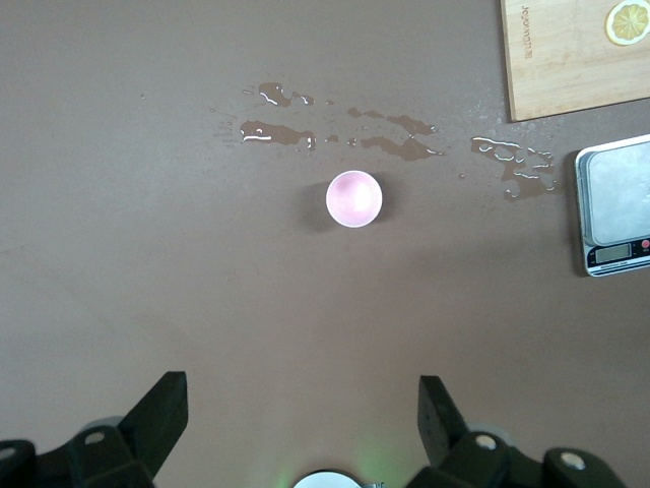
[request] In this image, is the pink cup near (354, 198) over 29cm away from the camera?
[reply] yes
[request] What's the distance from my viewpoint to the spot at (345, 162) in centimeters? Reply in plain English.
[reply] The camera is 60.9cm from the spot at (345, 162).
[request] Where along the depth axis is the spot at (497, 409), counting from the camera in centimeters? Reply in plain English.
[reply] Estimated at 68.9cm.
